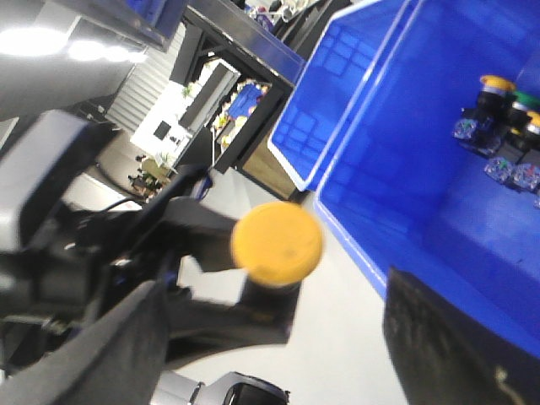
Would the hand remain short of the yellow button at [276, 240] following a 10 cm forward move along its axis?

No.

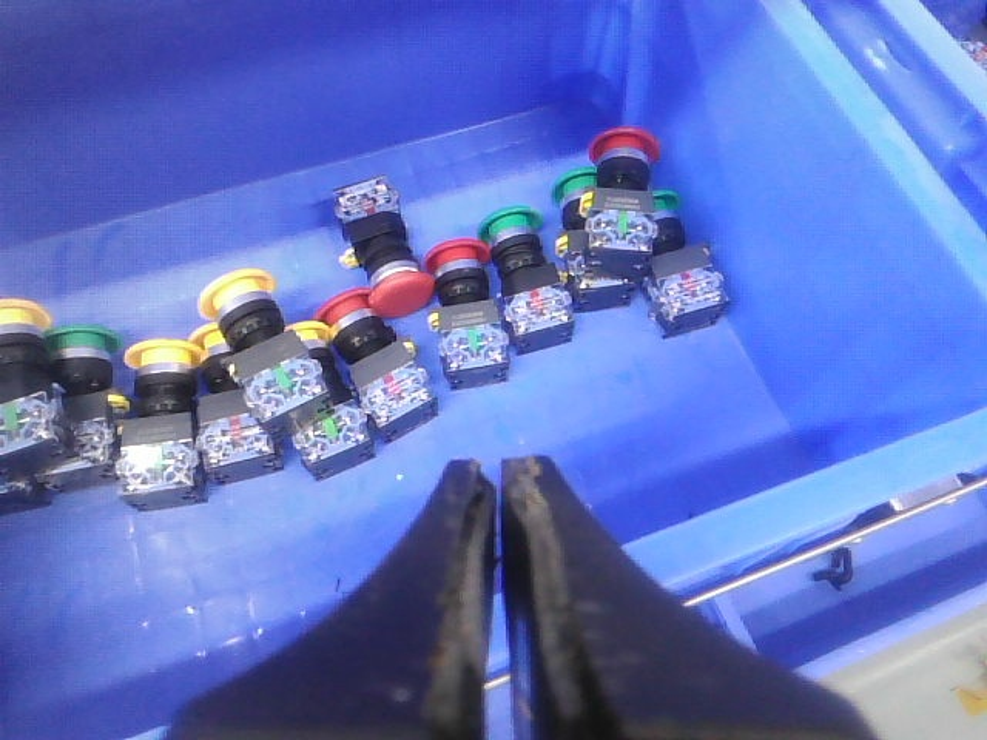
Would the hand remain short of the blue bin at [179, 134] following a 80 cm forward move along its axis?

No.

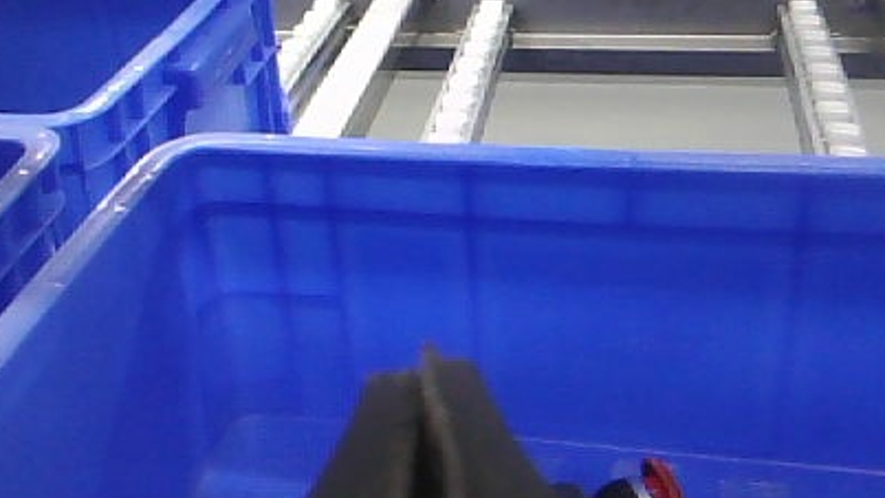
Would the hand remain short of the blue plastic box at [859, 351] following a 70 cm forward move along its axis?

No.

